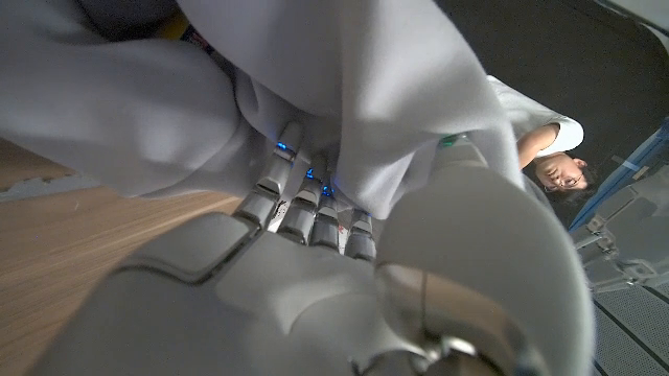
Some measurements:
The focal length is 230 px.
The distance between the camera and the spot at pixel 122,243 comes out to 305 millimetres.
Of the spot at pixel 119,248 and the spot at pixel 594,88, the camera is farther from the spot at pixel 594,88.
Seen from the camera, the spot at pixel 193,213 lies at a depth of 399 millimetres.
